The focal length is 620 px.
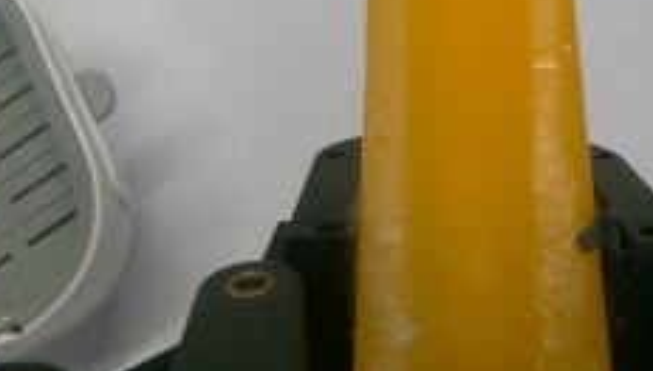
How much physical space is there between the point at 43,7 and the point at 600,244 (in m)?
0.269

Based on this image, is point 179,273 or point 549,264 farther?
point 179,273

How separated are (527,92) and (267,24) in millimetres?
198

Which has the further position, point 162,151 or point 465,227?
point 162,151

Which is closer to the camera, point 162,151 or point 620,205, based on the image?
point 620,205

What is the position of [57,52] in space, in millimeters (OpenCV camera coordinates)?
(-87, -44, 220)

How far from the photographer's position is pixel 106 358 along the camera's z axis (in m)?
0.228

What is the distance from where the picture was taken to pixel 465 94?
87 mm

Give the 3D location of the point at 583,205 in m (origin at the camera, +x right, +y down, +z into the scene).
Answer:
(0.035, 0.003, 0.079)

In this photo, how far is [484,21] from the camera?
0.091 m

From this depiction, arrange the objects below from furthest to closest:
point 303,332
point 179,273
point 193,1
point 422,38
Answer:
point 193,1
point 179,273
point 422,38
point 303,332

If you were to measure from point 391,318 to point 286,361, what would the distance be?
0.68 inches

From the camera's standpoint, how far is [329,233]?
0.272ft

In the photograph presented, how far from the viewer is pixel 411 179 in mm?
83

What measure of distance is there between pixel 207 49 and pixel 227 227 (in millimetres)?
78

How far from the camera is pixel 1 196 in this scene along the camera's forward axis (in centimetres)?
21.6

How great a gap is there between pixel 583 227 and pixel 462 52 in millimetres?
31

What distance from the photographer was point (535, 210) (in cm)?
7.9

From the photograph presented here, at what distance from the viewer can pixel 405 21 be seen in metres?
0.092

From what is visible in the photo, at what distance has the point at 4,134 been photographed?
22.1cm

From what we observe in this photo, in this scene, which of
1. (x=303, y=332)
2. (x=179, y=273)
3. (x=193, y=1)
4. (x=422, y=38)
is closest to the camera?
(x=303, y=332)

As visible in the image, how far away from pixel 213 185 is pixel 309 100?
0.167ft

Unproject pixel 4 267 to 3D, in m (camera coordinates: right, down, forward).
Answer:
(-0.100, 0.026, 0.210)
